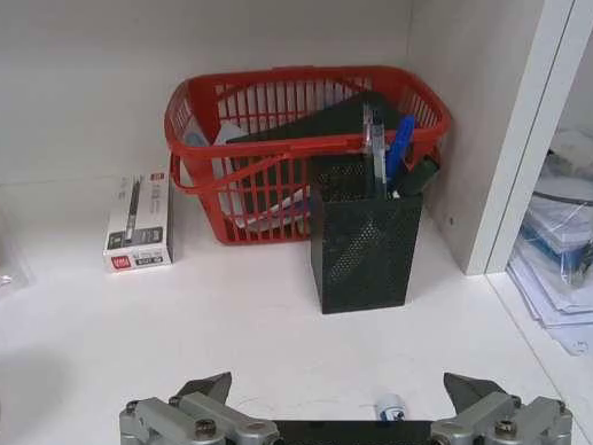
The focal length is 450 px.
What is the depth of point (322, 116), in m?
0.488
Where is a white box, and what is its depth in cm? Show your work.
Pixel: (140, 224)
Edges: (109, 221), (171, 221)
Span in pixels = 171 - 109 = 62 px
Physical span ≈ 6.2 cm
Distance = focal length · physical span / span in pixels = 450 · 6.2 / 62 = 45.0 cm
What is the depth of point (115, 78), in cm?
47.3
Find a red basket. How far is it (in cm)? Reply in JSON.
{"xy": [262, 100], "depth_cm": 50.0}
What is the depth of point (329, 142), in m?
0.356
